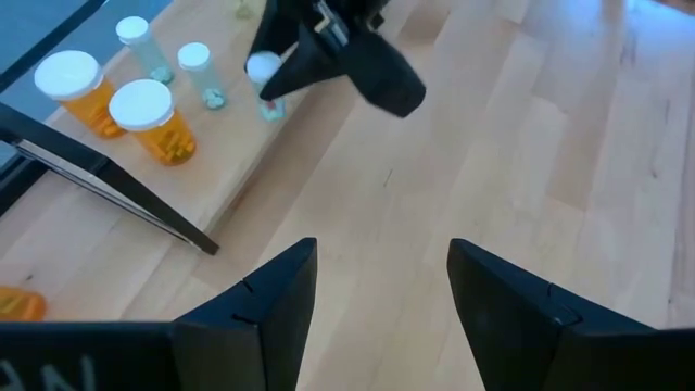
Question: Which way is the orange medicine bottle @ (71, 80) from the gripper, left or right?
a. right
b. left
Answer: b

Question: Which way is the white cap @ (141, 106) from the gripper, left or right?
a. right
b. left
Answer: b

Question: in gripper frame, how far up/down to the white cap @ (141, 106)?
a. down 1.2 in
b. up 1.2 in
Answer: b

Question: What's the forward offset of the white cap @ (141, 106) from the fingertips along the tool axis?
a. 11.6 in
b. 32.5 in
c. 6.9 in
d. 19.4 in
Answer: c

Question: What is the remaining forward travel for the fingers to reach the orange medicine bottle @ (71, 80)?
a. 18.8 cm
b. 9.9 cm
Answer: a

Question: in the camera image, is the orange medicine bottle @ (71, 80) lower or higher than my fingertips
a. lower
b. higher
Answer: b

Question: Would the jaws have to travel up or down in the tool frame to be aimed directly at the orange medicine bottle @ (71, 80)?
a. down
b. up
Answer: b

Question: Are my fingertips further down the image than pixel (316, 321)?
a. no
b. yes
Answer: a

